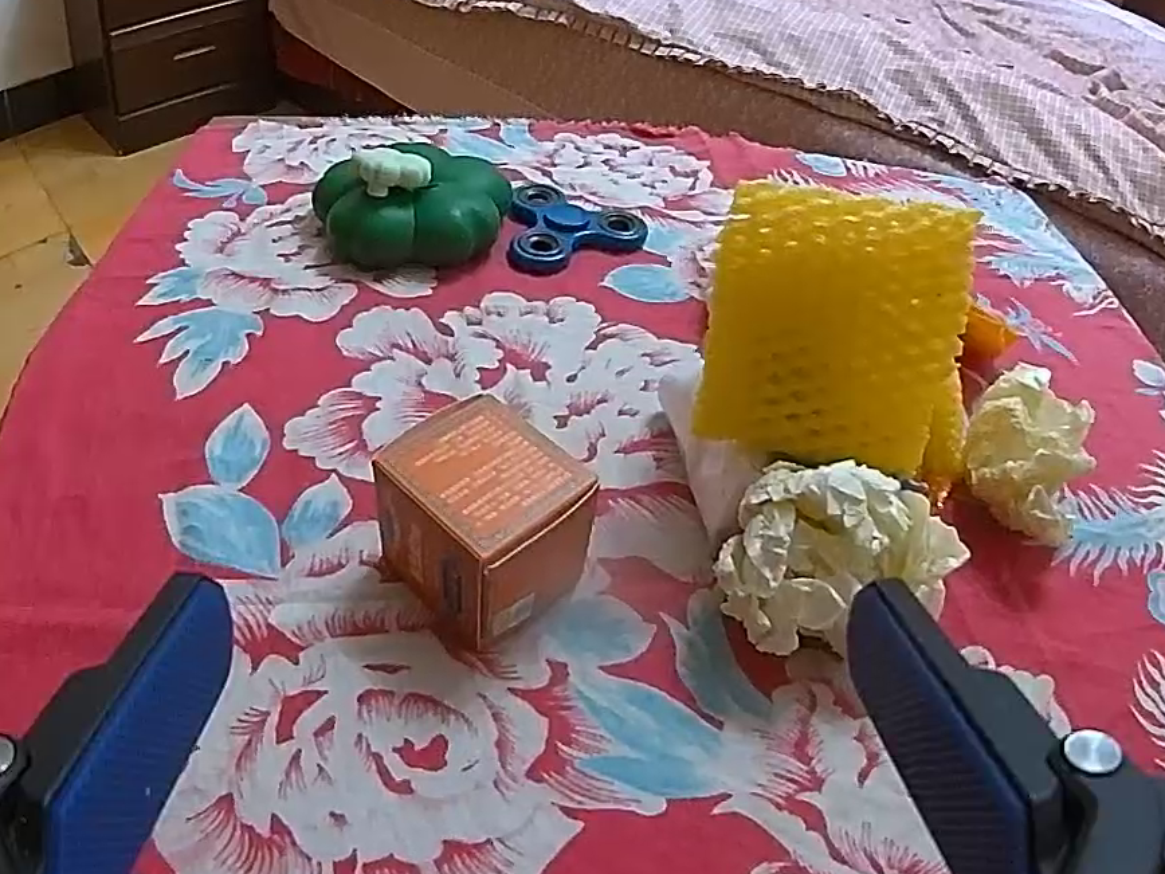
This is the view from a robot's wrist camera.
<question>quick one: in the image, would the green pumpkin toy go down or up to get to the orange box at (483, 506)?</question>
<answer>down</answer>
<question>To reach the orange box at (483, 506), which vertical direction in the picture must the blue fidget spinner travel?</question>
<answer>down</answer>
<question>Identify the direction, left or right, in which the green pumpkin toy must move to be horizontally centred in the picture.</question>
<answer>right</answer>
